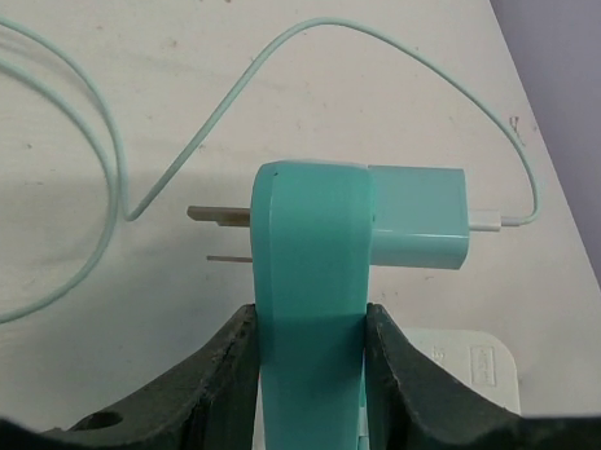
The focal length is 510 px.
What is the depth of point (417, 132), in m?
0.471
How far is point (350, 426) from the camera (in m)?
0.155
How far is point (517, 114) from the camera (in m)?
0.684
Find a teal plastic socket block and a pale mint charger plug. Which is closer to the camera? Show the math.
Teal plastic socket block: pixel (310, 239), depth ≈ 12.5 cm
Pale mint charger plug: pixel (420, 216), depth ≈ 19.2 cm
Depths: 12.5 < 19.2
Closer: teal plastic socket block
